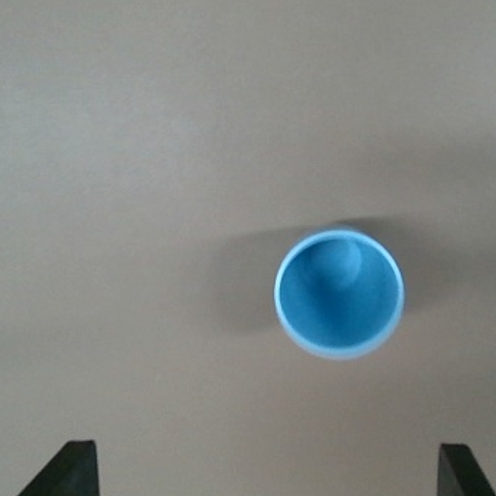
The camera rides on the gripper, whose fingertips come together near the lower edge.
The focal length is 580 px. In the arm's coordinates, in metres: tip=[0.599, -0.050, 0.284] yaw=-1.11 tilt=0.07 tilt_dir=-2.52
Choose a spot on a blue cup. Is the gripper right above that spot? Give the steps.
Blue cup: at (340, 289)
Going straight down, the gripper lands at: (283, 311)
Error right in the image ≈ 0.041 m
Error up in the image ≈ -0.006 m (measured in the arm's xy plane; from this camera angle, the point appears above the landing spot)
Image right, in the arm's axes = (cos(yaw), sin(yaw)) = (cos(-1.11), sin(-1.11)) = (0.445, -0.896)
Image up, in the arm's axes = (-sin(yaw), cos(yaw)) = (0.896, 0.445)
Move = error right · image right + error up · image up = 0.041 · (0.445, -0.896) + (-0.006) · (0.896, 0.445) = (0.013, -0.039) m
New position = tip + move = (0.599, -0.050) + (0.013, -0.039) = (0.612, -0.089) m
Length of the move = √(0.013² + (-0.039)²) = 0.041 m
Lined up (within 0.02 m)? 0.041 ≥ 0.02, so no
